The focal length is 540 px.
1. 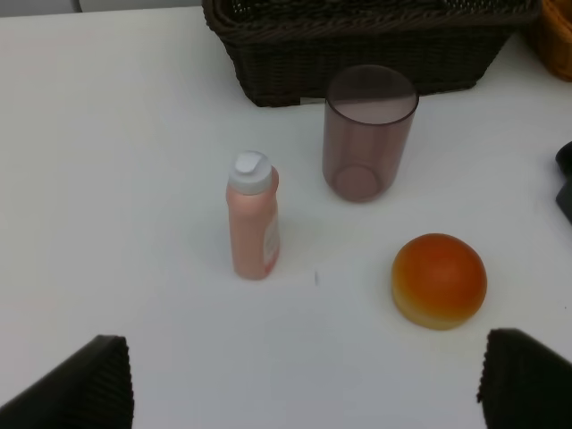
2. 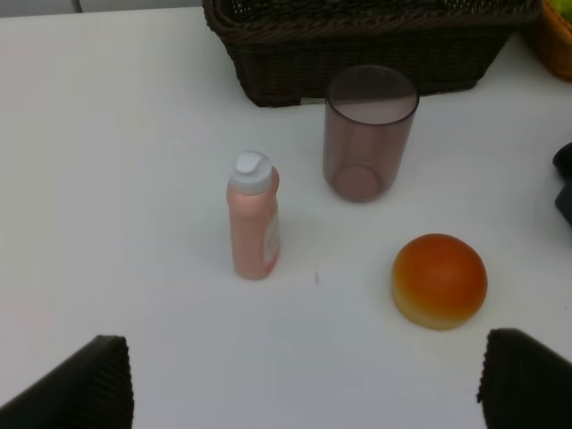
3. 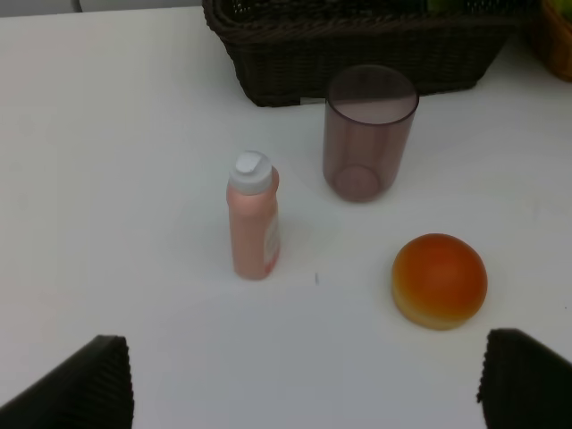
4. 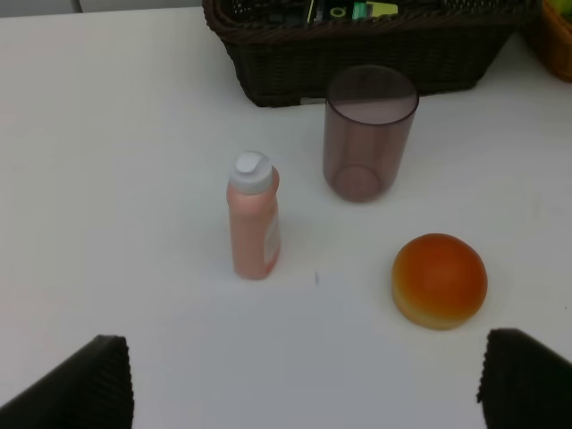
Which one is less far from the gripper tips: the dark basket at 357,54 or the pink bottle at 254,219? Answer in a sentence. It's the pink bottle.
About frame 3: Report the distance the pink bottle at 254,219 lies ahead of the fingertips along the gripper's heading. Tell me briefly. Approximately 221 millimetres.
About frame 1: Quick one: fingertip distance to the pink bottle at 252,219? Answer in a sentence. The pink bottle at 252,219 is 231 millimetres away.
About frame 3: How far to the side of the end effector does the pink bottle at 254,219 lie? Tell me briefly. Around 26 millimetres to the left.
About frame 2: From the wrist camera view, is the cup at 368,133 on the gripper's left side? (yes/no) no
